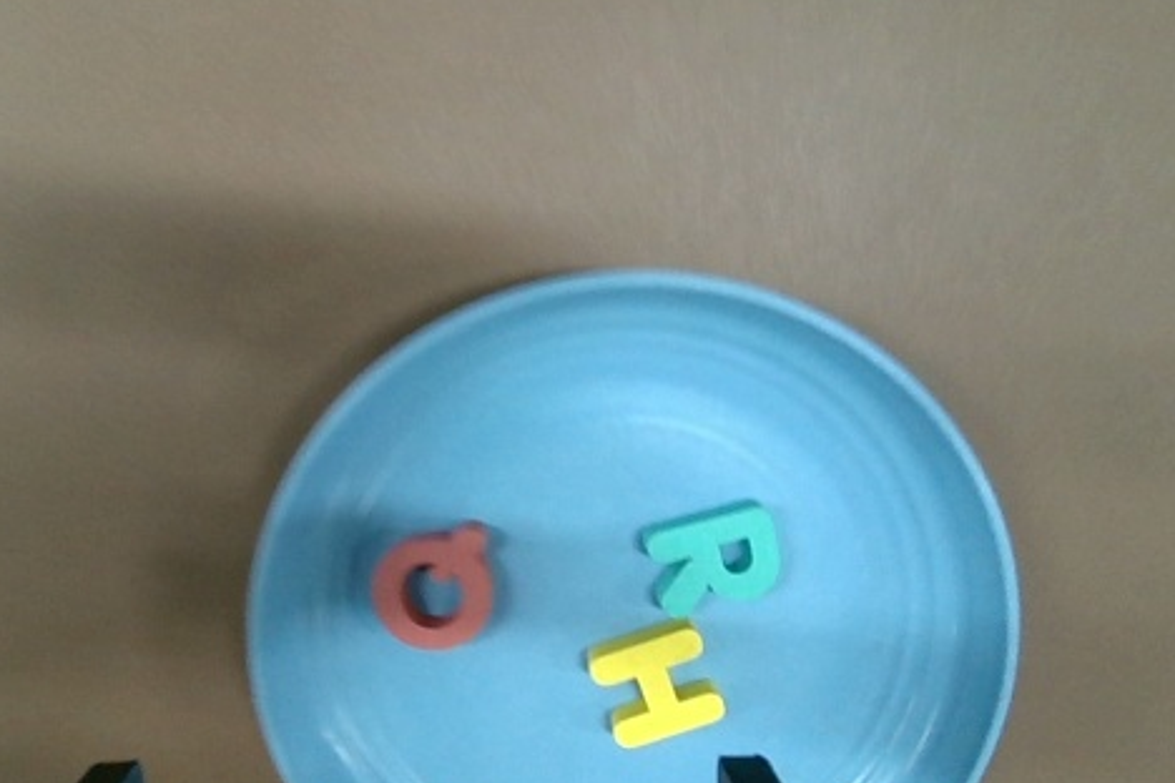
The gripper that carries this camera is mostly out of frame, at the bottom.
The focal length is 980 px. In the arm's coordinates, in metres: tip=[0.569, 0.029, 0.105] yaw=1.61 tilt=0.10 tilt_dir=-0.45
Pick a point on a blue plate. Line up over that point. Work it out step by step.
Blue plate: at (867, 565)
Where the gripper would land: (470, 565)
Error right in the image ~ 0.106 m
Error up in the image ~ -0.002 m
Image right, in the arm's axes = (cos(yaw), sin(yaw)) = (cos(1.61), sin(1.61)) = (-0.039, 0.999)
Image up, in the arm's axes = (-sin(yaw), cos(yaw)) = (-0.999, -0.039)
Move = error right * image right + error up * image up = 0.106 * (-0.039, 0.999) + (-0.002) * (-0.999, -0.039) = (-0.002, 0.106) m
New position = tip + move = (0.569, 0.029) + (-0.002, 0.106) = (0.567, 0.135) m
Length of the move = sqrt((-0.002)**2 + 0.106**2) = 0.106 m
Lined up before the move (within 0.02 m)? 0.106 >= 0.02, so no
